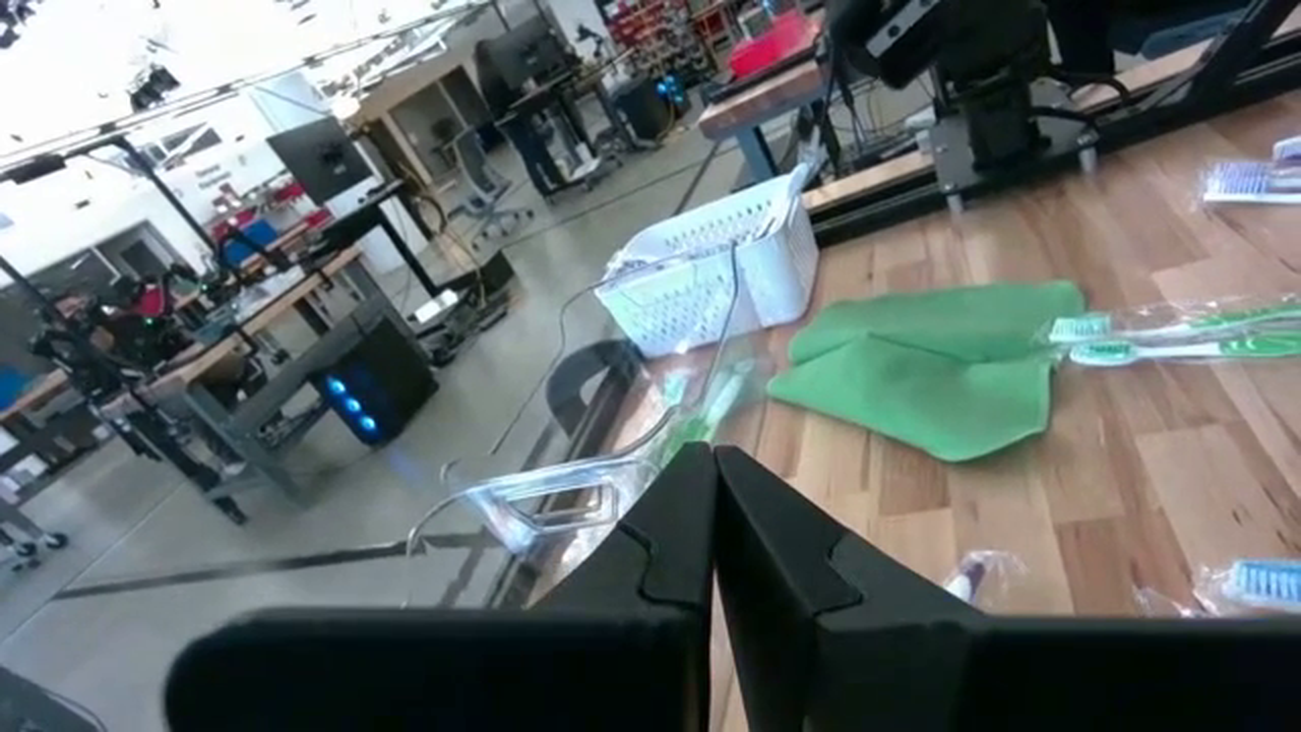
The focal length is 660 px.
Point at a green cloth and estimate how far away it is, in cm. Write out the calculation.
Location: (923, 364)
Endpoints: (769, 394), (1052, 364)
Apparent span = √((1052 - 769)² + (394 - 364)²) = 285 px
Actual span ≈ 18.4 cm
Depth = focal length × actual span / apparent span = 660 × 18.4 / 285 = 42.6 cm
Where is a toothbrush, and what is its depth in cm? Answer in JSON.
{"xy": [1271, 344], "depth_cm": 32.6}
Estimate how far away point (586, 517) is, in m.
0.366
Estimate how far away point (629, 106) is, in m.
5.716
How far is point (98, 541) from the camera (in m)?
3.886
